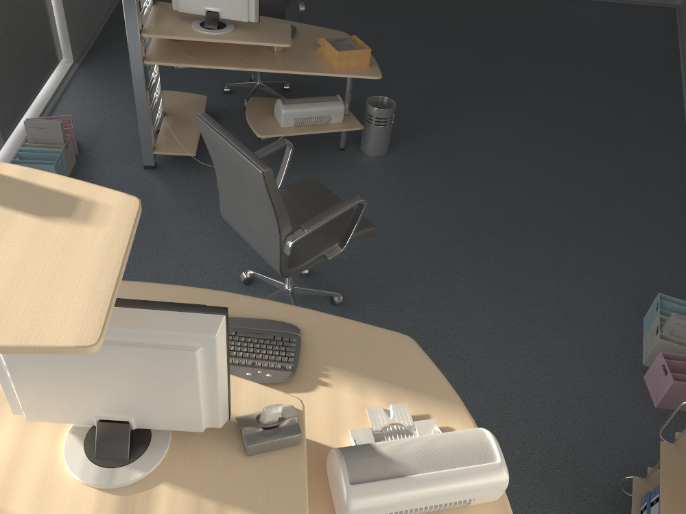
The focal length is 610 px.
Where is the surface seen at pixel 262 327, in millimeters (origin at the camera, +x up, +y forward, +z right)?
(-232, 1990, -264)

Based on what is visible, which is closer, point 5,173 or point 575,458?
point 5,173

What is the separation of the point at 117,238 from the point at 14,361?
0.40m

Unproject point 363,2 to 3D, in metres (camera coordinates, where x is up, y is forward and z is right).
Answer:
(2.92, 6.98, 0.24)

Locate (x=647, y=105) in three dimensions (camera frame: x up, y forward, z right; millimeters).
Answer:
(1383, 5553, 2781)

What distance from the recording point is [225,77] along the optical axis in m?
5.11

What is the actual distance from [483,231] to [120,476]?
2863mm

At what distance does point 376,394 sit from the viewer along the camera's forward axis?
1853mm

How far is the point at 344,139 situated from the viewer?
14.2 feet

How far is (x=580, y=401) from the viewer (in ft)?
9.34

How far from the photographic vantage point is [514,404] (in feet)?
9.18

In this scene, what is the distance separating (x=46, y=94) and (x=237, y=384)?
3.74 metres

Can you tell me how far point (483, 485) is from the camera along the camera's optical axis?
1.52 meters

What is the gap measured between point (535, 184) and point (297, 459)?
10.9 ft

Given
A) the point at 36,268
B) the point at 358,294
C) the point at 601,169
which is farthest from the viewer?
the point at 601,169

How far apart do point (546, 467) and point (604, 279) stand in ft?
4.68

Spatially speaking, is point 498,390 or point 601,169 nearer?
point 498,390

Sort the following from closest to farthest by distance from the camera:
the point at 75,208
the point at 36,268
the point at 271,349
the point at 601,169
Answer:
1. the point at 36,268
2. the point at 75,208
3. the point at 271,349
4. the point at 601,169

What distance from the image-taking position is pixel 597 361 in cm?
305

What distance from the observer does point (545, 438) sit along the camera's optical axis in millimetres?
2668

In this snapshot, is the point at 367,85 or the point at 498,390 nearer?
the point at 498,390

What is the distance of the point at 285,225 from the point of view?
7.91 ft

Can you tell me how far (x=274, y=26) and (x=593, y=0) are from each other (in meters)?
6.04
